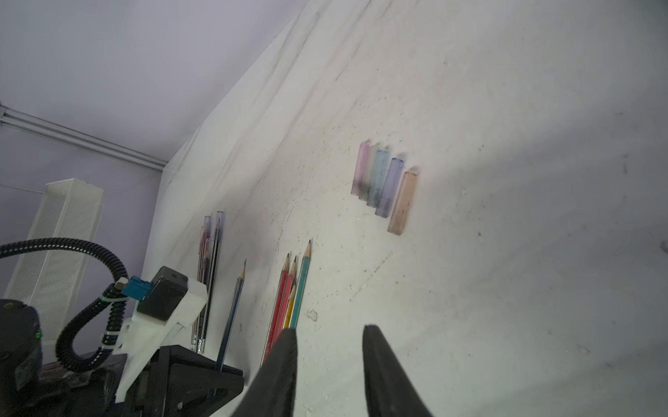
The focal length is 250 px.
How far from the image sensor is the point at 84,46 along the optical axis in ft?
1.508

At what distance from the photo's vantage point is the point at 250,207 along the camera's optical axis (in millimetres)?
355

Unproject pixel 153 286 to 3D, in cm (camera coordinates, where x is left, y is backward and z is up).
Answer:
(15.5, -20.8, -6.2)

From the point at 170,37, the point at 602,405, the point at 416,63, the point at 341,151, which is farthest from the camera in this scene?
the point at 170,37

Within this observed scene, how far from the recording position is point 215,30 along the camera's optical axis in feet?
1.479

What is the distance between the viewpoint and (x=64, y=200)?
573mm

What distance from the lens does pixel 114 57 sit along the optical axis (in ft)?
1.589

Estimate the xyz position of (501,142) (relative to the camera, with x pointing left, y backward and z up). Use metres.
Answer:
(-0.108, -0.162, 0.040)

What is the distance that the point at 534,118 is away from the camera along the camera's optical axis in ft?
0.500

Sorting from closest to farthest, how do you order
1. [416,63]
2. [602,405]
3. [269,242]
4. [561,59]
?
1. [602,405]
2. [561,59]
3. [416,63]
4. [269,242]

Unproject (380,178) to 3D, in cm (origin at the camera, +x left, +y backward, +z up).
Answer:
(-4.0, -21.1, 2.5)

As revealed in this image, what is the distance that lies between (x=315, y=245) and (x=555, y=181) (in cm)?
18.8

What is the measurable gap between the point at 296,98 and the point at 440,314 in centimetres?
29.7

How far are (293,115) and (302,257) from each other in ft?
0.607

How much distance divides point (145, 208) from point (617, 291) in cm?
97.9

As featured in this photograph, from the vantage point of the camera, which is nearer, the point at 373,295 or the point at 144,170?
the point at 373,295

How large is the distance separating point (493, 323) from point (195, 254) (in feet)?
1.542

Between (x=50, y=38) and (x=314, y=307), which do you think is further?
(x=50, y=38)

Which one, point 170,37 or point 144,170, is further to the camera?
point 144,170

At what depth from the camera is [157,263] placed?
1.993ft

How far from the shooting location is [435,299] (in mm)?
168

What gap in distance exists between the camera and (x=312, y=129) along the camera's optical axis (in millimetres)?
298

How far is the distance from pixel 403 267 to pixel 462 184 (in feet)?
0.225
